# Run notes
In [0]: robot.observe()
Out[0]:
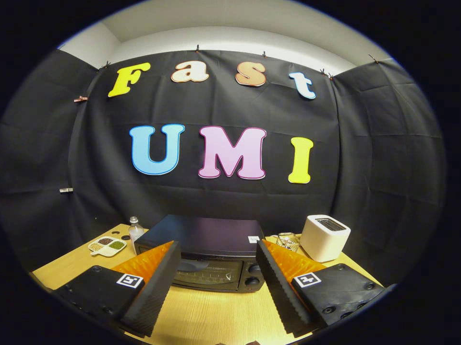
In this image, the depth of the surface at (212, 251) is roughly 12 inches.
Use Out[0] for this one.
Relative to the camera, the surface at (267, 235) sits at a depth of 34 inches.
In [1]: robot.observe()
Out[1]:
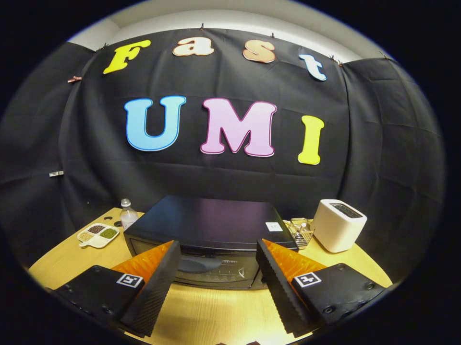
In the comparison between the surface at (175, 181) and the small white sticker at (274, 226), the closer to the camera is the small white sticker at (274, 226).
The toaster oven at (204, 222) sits 12 inches from the camera.
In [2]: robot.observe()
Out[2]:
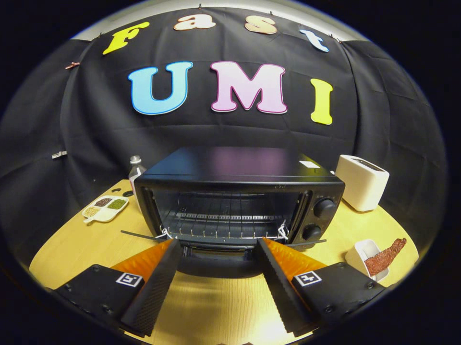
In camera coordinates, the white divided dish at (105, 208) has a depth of 15 inches.
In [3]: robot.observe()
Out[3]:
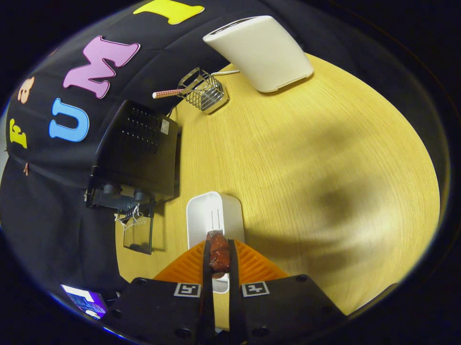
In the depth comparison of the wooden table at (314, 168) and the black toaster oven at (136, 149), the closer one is the wooden table.
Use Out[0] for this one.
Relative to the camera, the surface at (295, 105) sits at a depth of 35 inches.
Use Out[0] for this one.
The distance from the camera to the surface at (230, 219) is 19 inches.
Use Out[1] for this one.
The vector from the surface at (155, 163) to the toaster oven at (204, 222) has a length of 21 inches.
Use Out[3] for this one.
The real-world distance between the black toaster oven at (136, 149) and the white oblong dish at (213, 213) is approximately 8 inches.
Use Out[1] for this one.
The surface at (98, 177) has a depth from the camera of 25 inches.
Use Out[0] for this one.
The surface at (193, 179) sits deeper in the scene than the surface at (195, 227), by 16 inches.
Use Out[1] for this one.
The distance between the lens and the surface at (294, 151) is 31 inches.
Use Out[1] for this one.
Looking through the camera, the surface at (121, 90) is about 23 inches away.
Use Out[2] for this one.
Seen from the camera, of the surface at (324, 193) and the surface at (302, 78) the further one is the surface at (302, 78).
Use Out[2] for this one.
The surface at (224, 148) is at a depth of 15 inches.
